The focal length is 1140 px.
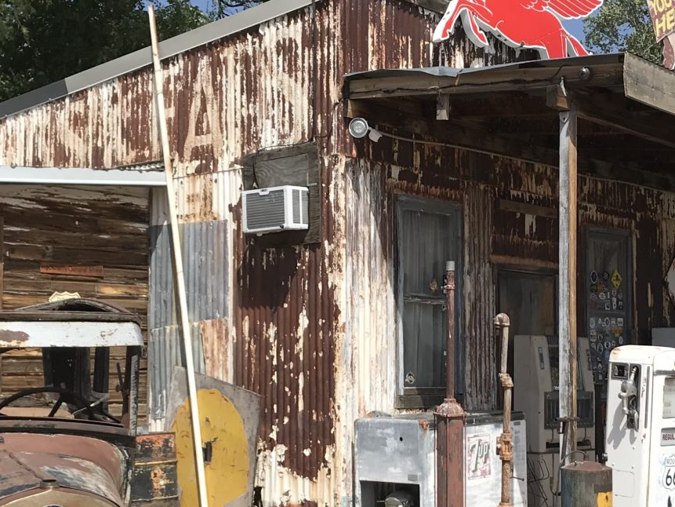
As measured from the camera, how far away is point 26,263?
1088 centimetres

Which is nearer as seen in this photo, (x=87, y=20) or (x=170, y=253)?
(x=170, y=253)

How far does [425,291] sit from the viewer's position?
34.6 ft

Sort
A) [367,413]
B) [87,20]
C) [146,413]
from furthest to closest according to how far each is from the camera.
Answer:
[87,20]
[146,413]
[367,413]

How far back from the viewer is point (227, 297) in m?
10.6

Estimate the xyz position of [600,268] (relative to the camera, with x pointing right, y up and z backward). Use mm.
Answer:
(2910, -157, -12507)

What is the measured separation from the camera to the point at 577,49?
40.3 ft

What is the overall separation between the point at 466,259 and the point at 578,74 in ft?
9.88

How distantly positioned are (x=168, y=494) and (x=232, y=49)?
4.09 m

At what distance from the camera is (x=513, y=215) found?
37.7ft

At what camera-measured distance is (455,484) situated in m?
7.29

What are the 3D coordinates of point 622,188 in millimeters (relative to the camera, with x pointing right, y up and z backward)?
(3216, 733, -12786)

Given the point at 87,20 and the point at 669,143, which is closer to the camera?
the point at 669,143

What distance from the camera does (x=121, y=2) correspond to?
2625cm

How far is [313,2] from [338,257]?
224 cm

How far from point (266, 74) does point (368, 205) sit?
1558mm

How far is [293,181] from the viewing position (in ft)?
33.1

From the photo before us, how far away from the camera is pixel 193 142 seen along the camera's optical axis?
11.1 m

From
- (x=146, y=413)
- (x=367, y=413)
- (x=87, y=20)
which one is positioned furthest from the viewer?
(x=87, y=20)

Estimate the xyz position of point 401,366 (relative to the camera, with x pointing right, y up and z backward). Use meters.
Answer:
(0.58, -1.01, -10.19)

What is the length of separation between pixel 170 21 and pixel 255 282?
18328mm

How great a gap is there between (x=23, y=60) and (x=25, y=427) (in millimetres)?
22623

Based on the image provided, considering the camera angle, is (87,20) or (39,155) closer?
(39,155)
